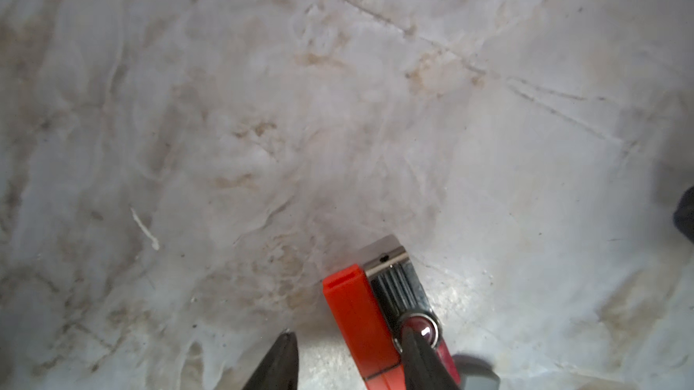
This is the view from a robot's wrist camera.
**Question:** Vertical misalignment, gripper frame, to the usb flash drive at (x=356, y=326): how much and which way? (in millimeters) Answer in JSON. Use signs: + is up.
**Answer:** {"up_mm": 4}

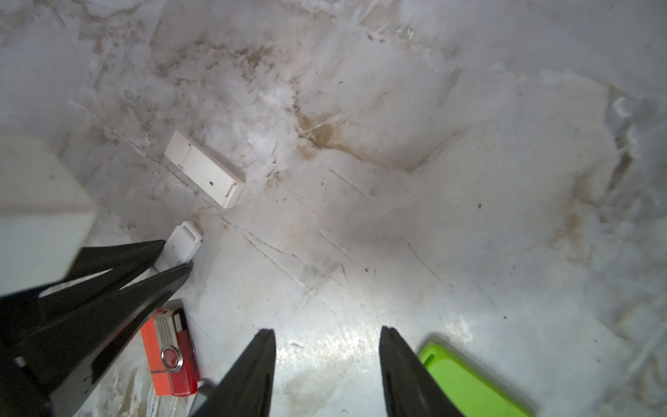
**Question:** Vertical misalignment, gripper frame, to the red swivel drive at (x=169, y=357): how much and which way? (in millimeters) Answer in JSON. Positive means up.
**Answer:** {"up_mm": -67}

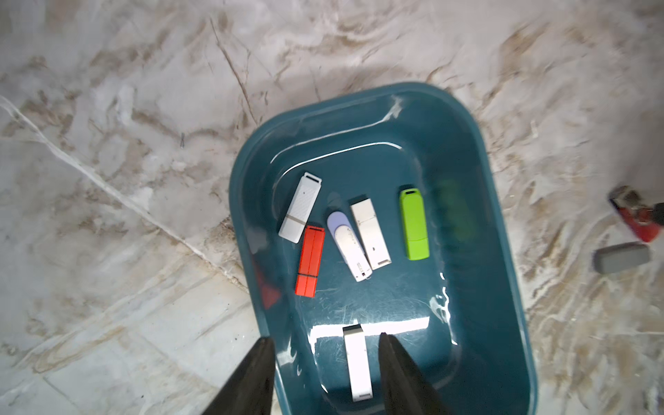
**Question:** Vertical misalignment, gripper frame, to the white flash drive at (x=358, y=362): how much and which way? (in millimeters) Answer in JSON. Use signs: + is up.
**Answer:** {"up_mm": -112}

